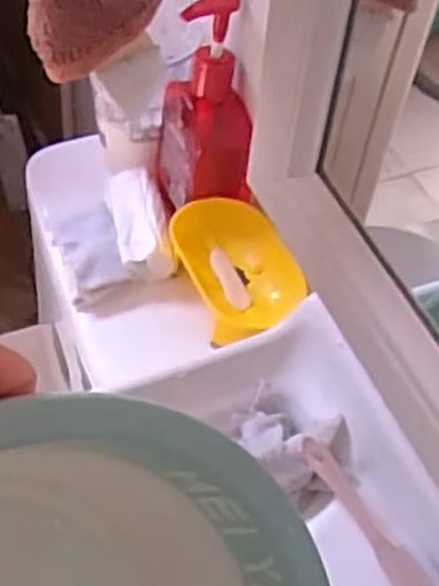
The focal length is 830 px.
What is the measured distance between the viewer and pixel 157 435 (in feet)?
1.404

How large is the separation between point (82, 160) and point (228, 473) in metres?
0.519

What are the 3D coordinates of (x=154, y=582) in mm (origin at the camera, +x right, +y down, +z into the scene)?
(-41, 182, 526)

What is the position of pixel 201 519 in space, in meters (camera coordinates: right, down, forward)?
(-0.011, 0.141, 0.523)

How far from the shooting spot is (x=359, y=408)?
2.075 ft

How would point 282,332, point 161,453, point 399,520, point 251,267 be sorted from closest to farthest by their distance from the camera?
point 161,453, point 399,520, point 282,332, point 251,267

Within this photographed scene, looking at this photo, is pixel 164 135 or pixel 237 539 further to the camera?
pixel 164 135

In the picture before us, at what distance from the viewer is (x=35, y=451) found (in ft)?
1.614

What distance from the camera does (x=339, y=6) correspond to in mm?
304

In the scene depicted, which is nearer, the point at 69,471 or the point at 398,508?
the point at 69,471

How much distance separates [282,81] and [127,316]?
0.428m

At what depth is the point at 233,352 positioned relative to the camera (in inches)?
26.64

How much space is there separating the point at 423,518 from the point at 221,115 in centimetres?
39.1

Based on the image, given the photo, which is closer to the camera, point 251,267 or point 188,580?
point 188,580

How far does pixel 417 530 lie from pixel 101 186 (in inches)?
18.74

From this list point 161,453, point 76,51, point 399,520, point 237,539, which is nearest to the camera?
point 76,51

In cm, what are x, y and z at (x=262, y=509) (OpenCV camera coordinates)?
(2.5, 12.4, 47.9)

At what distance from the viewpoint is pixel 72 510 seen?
0.507 meters

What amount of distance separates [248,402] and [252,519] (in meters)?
0.183

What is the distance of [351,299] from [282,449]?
303 millimetres

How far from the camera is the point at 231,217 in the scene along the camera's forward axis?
2.550ft

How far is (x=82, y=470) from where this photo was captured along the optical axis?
1.654ft

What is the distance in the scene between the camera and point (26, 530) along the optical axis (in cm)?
49.8
